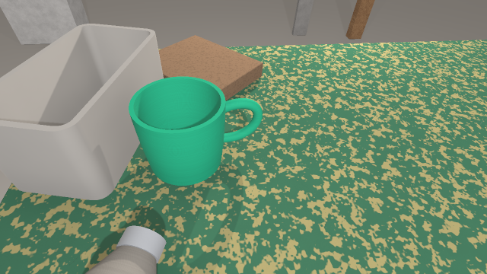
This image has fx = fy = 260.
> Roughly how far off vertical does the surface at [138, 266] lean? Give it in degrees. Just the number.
49
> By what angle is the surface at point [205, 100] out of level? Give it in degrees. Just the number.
88
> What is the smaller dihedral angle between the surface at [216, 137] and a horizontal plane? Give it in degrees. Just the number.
88
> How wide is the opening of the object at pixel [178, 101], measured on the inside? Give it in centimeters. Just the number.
7.3
